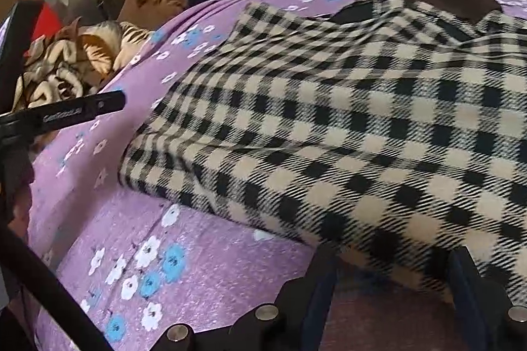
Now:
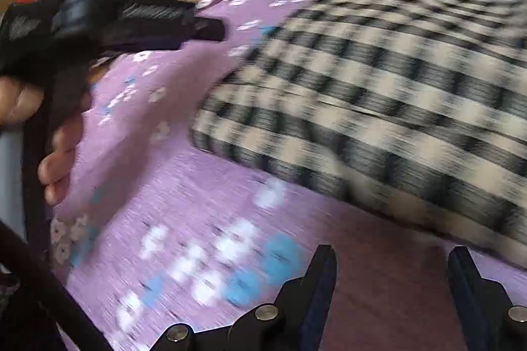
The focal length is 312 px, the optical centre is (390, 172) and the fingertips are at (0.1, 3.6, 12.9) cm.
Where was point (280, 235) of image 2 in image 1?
[175, 245]
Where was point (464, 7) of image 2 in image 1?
[324, 37]
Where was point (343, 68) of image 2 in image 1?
[214, 111]
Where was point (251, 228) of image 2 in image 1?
[157, 242]
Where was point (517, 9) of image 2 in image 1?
[370, 29]
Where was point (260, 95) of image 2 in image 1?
[157, 141]
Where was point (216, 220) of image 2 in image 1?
[135, 239]
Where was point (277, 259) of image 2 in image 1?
[171, 263]
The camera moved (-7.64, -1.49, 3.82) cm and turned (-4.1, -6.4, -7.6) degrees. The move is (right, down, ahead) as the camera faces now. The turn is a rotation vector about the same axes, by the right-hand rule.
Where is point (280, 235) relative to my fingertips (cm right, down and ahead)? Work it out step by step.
Same point in image 1: (175, 245)
Lens distortion: too large to triangulate
Depth by eye ≈ 14.9 cm
Right of the camera ≈ -5.5 cm
Down from the camera ≈ 3.2 cm
From the fingertips = (right, down, depth) - fingertips = (-5.5, 3.2, 14.9) - (0.1, 3.6, 12.9) = (-5.6, -0.4, 2.0) cm
Between the fingers? no
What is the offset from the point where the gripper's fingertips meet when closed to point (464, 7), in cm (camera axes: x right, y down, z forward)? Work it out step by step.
Same point in image 1: (324, 37)
Lens distortion: too large to triangulate
Depth by eye ≈ 23.7 cm
Right of the camera ≈ 6.5 cm
Down from the camera ≈ -14.2 cm
From the fingertips = (right, down, depth) - fingertips = (6.5, -14.2, 23.7) - (0.1, 3.6, 12.9) = (6.4, -17.8, 10.8) cm
Between the fingers? no
